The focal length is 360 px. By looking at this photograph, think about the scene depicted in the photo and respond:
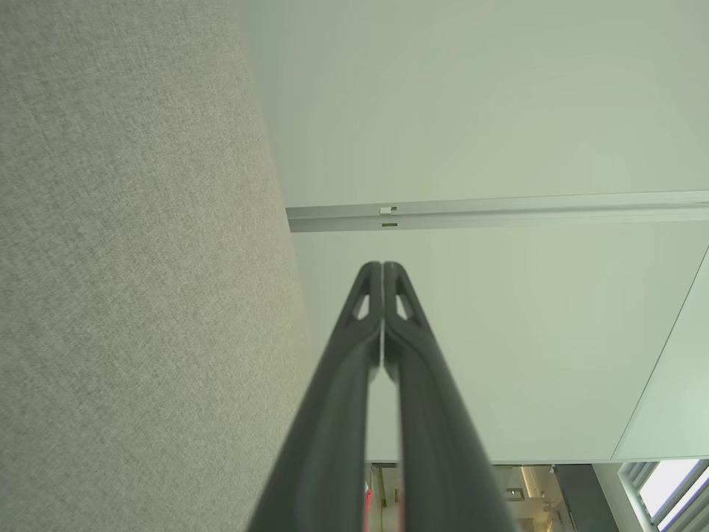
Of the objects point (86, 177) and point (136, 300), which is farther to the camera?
point (136, 300)

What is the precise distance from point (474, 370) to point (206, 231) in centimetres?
96.3

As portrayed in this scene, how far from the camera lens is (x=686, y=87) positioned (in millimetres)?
586

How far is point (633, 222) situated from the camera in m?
0.728

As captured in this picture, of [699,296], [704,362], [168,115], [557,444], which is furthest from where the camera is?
[557,444]

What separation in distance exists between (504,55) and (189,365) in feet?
2.205

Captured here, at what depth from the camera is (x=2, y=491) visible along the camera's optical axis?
13.7 centimetres

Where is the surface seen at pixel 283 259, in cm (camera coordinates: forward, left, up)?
(41.9, 8.2, 0.8)

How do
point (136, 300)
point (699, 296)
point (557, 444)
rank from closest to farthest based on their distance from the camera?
point (136, 300)
point (699, 296)
point (557, 444)

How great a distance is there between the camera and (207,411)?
0.860ft

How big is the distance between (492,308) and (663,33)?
2.109 ft

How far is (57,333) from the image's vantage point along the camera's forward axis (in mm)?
157

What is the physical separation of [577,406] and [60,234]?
123.6 centimetres

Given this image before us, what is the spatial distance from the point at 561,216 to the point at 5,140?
0.837 m

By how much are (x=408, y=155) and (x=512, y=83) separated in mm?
226

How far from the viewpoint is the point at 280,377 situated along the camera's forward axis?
15.73 inches

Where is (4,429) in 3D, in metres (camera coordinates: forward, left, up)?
(0.137, 0.134, -0.063)

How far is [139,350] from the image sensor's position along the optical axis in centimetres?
20.1

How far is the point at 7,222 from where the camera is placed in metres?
0.136

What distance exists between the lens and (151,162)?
0.687 ft

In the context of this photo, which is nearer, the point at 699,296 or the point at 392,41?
the point at 392,41

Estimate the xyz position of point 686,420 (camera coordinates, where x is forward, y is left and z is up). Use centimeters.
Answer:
(101.3, -99.9, -46.9)

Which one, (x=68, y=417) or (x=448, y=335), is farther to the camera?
(x=448, y=335)
